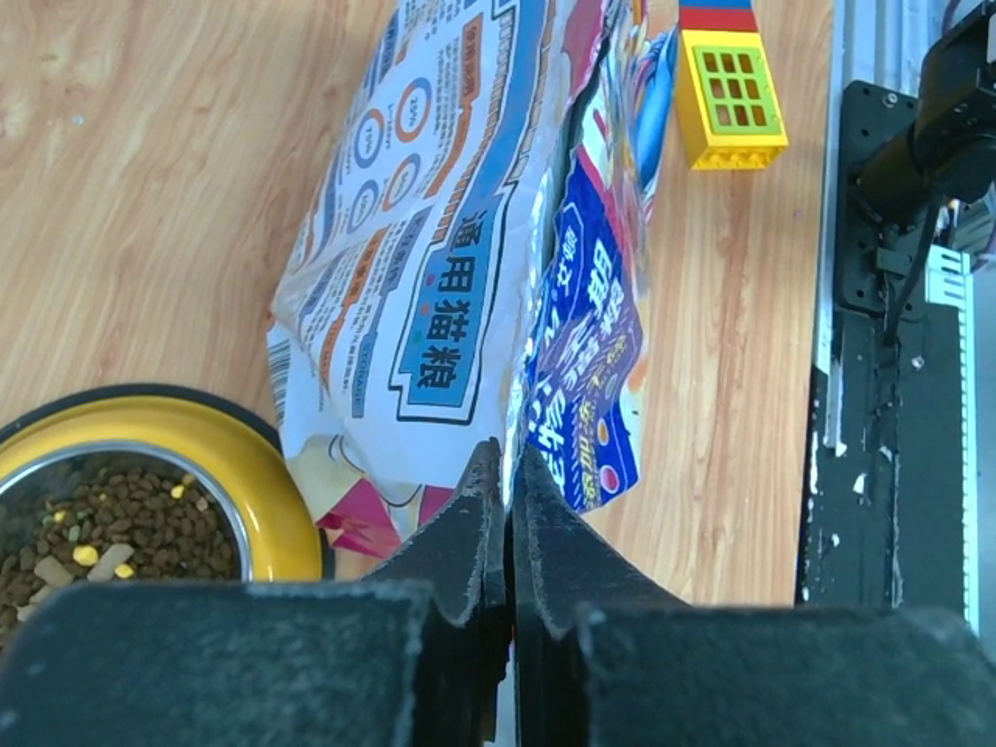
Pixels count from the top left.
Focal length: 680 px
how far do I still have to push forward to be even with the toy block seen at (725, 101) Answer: 37.4 cm
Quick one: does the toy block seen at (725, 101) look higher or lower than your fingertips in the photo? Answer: higher
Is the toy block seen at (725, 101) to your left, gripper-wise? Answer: no
